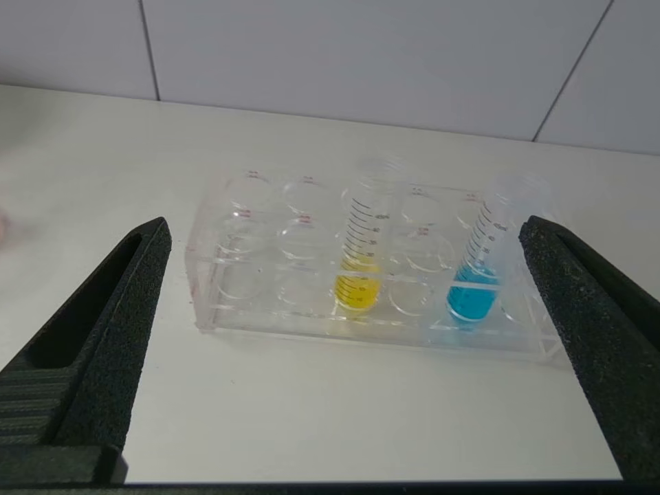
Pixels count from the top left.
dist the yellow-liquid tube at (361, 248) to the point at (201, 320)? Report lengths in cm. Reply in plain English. The real-world distance between the yellow-liquid tube at (361, 248) and the point at (201, 320) is approximately 12.4 centimetres.
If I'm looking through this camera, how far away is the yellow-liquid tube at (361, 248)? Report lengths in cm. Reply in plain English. Relative to the camera, the yellow-liquid tube at (361, 248) sits at a depth of 25.9 centimetres.
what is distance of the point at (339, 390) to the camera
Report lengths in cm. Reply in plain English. The estimated depth of the point at (339, 390) from the camera is 28.5 centimetres.
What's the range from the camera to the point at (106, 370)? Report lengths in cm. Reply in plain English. The point at (106, 370) is at a depth of 7.8 centimetres.
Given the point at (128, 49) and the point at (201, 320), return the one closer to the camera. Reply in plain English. Of the point at (128, 49) and the point at (201, 320), the lower depth value goes to the point at (201, 320).
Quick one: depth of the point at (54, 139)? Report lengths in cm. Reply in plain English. The distance between the lens and the point at (54, 139) is 39.9 centimetres.
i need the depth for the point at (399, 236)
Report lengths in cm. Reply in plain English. From where the picture was taken, the point at (399, 236) is about 37.6 centimetres away.
